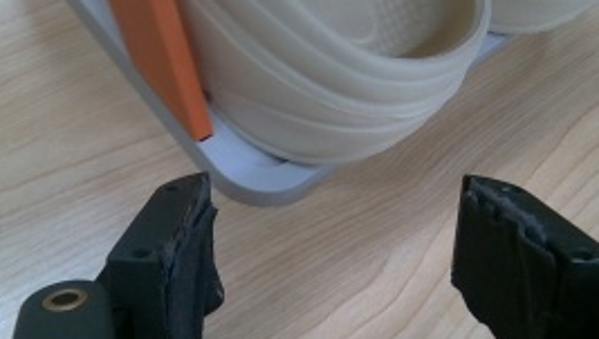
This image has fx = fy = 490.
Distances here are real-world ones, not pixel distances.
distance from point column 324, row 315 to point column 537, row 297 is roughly 9 cm
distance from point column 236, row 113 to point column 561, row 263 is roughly 11 cm
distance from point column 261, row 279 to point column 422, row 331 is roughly 6 cm
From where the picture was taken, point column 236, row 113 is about 16 cm away.
